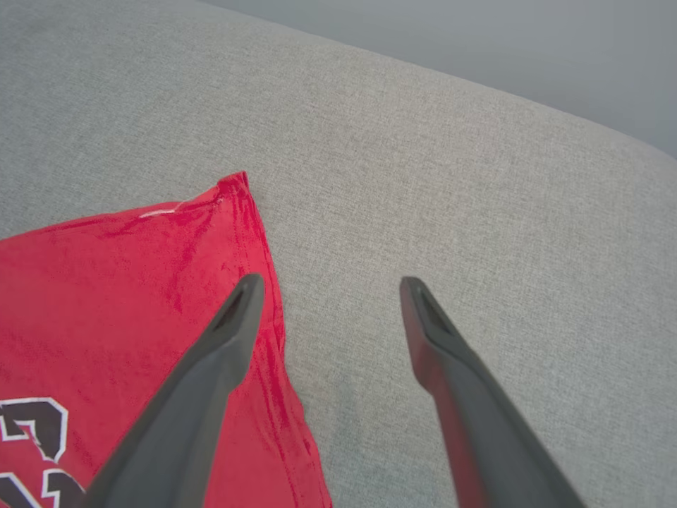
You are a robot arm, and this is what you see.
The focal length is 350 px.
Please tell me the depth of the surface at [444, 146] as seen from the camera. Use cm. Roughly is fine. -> Estimated at 30 cm.
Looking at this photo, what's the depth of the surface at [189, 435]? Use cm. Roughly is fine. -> That's 6 cm.
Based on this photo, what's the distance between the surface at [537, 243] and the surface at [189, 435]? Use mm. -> Straight line: 285 mm.
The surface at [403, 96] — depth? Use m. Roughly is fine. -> It's roughly 0.32 m from the lens.
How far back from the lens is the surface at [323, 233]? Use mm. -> The depth is 259 mm.
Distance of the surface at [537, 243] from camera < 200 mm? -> No
